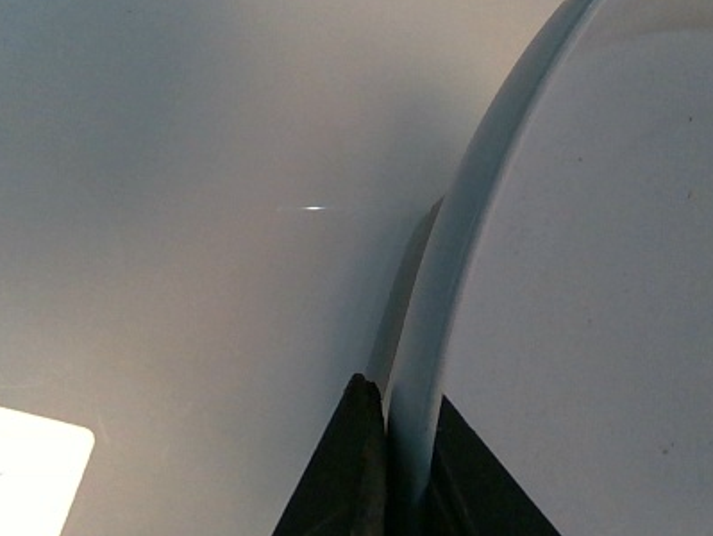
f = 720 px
**Question:** Of the two, the point at (x=75, y=449) and the point at (x=674, y=526), which one is farther back?
**Answer:** point at (x=75, y=449)

**Question:** Find out if the point at (x=186, y=308) is farther than 82 cm from the camera
Reply YES or NO.
**Answer:** NO

**Question:** What's the depth to the point at (x=115, y=18) (cm)? No need to be exact.
**Answer:** 35

**Question:** Where along the depth axis is the point at (x=100, y=81), counting from the camera (cm)? No need to be exact.
**Answer:** 35

**Question:** So how far away from us is the point at (x=25, y=247) in this picture (cm)? No need to be exact.
**Answer:** 32

